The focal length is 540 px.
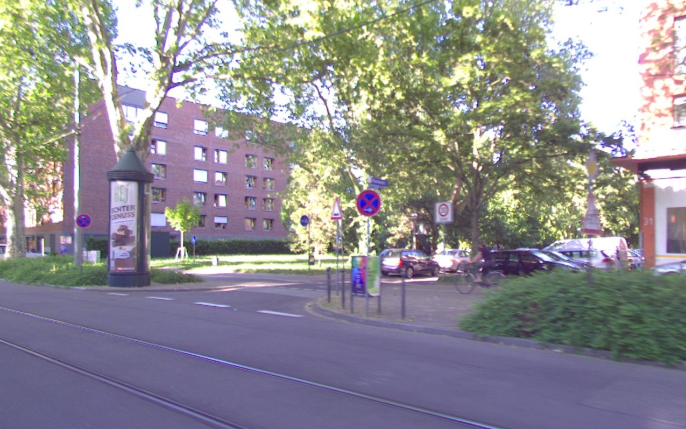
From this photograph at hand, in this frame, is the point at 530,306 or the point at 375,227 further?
the point at 375,227

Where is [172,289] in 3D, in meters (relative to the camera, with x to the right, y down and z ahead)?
(-6.41, 2.79, 20.74)

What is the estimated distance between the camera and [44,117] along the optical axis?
3517cm

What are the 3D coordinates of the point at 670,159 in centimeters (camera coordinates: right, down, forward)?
(1191, -196, 1886)

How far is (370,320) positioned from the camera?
1077cm

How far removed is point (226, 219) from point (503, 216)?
3935cm

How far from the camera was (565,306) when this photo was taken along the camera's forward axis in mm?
8142

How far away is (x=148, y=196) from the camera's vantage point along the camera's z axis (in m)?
21.9

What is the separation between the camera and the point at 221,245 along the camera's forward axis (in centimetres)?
6669

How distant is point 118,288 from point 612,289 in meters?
18.1

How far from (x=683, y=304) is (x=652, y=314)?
40cm

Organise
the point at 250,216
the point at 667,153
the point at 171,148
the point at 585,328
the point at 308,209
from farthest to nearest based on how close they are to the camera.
the point at 250,216
the point at 171,148
the point at 308,209
the point at 667,153
the point at 585,328

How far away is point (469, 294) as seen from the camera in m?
17.3

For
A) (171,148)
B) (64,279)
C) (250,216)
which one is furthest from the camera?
(250,216)

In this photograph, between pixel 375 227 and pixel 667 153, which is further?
pixel 375 227

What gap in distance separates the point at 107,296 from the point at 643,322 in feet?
55.8

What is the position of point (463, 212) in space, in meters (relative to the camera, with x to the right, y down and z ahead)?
(4.98, -0.06, 21.89)

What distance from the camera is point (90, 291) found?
20695mm

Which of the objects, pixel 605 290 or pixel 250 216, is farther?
pixel 250 216

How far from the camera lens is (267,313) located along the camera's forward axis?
1305 cm

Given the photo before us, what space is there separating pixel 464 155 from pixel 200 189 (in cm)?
5663

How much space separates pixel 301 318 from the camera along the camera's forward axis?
11908mm

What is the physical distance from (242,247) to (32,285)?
43.6 metres
